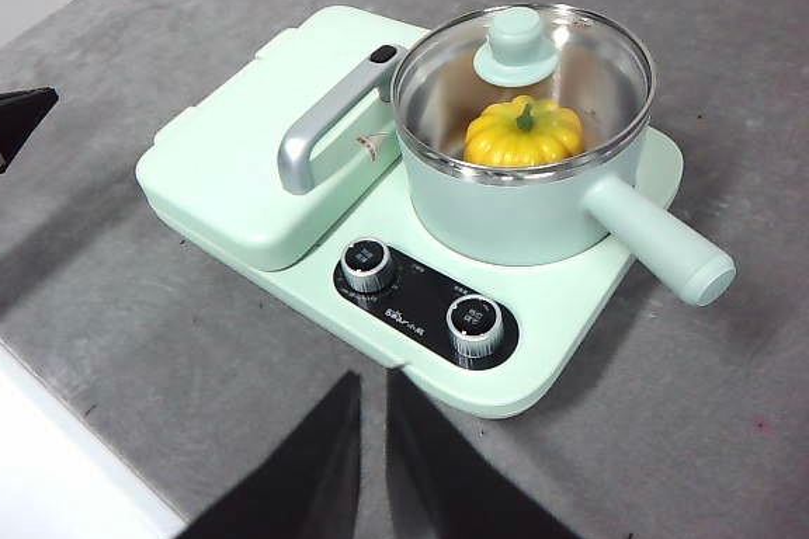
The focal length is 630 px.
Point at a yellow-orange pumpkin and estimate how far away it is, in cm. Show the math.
Position in the image: (521, 135)
Edges: (465, 131), (583, 131)
Apparent span = 583 - 465 = 118 px
True span: about 7.7 cm
Depth = focal length * true span / apparent span = 630 * 7.7 / 118 = 41.1 cm
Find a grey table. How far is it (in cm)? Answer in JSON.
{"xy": [121, 353], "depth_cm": 49.4}
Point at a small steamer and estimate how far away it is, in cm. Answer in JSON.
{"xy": [513, 208], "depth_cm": 36.9}
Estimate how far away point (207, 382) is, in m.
0.464
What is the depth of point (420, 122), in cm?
42.1
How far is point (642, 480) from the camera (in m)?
0.371
